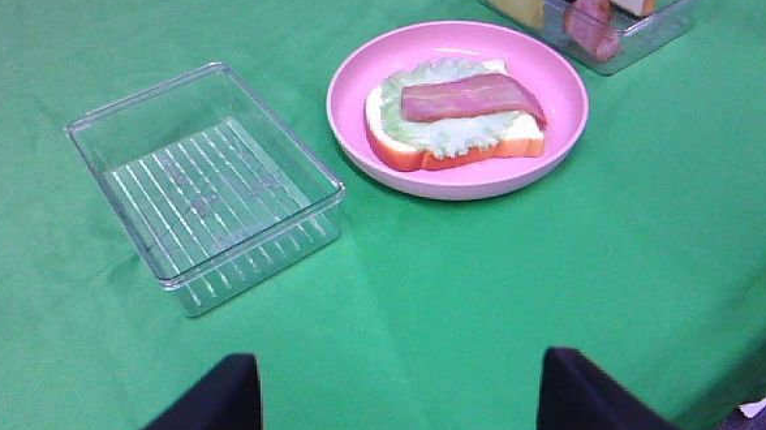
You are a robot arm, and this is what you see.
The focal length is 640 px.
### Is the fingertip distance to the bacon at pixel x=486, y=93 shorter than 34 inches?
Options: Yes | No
Yes

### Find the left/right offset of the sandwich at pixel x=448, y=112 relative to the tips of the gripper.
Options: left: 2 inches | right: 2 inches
right: 2 inches

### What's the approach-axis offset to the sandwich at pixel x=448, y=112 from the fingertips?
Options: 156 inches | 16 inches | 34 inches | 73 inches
16 inches

